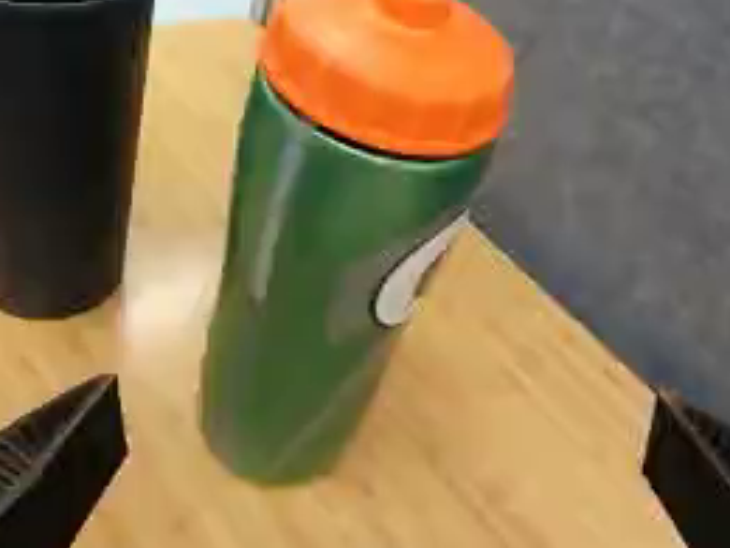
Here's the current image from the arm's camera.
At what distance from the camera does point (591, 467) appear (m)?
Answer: Maybe 0.352 m.
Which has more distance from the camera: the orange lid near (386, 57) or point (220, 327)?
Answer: Point (220, 327) is further away.
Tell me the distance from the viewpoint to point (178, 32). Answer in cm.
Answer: 52.1 cm.
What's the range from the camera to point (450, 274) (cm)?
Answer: Roughly 42.2 cm.
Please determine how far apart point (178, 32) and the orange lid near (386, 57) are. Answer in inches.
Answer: ~16.2 in
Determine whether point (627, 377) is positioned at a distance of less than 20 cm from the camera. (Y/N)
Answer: N
